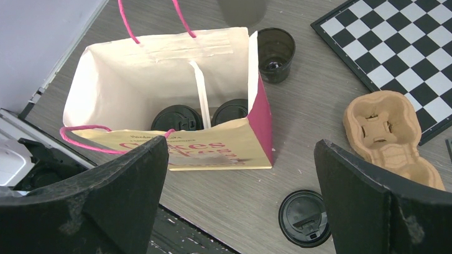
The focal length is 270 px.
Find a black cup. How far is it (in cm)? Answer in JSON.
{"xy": [275, 40], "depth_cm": 51.9}
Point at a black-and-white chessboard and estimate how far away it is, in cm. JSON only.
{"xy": [418, 34], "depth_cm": 52.2}
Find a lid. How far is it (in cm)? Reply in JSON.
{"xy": [303, 220], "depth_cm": 45.9}
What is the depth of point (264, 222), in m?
0.483
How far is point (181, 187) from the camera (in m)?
0.531
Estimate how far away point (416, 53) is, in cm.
51.0
